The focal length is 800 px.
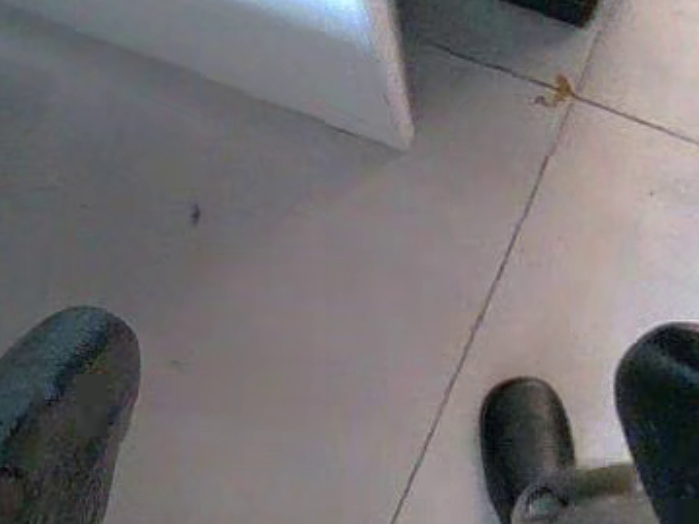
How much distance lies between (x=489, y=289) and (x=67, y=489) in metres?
0.575

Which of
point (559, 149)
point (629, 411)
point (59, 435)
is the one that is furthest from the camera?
point (559, 149)

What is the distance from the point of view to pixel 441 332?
63.5 centimetres

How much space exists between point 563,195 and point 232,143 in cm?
26.8

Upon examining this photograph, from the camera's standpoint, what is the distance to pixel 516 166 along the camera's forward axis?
630 millimetres

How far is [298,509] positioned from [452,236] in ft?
0.836

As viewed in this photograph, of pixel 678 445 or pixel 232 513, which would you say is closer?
pixel 678 445

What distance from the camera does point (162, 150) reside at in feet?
2.192

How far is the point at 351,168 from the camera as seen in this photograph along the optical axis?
0.645m

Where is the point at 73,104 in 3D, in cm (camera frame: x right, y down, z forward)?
(-23.6, -13.4, 68.1)

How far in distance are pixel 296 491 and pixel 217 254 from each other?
0.678 feet

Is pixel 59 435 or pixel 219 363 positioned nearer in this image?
pixel 59 435

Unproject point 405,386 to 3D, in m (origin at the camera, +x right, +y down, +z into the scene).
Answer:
(0.045, 0.101, 0.637)

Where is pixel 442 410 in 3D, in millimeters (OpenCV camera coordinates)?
(75, 119, 633)

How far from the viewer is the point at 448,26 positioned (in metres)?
0.637

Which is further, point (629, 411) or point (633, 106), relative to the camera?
point (633, 106)

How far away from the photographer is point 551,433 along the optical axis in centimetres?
59.2

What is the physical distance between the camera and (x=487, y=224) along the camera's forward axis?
24.89 inches

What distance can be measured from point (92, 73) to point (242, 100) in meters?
0.135

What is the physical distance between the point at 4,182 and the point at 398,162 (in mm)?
343

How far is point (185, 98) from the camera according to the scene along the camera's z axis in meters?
0.665

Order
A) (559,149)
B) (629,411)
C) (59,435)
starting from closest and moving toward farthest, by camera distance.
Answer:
(59,435), (629,411), (559,149)

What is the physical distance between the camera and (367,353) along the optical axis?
0.640 metres
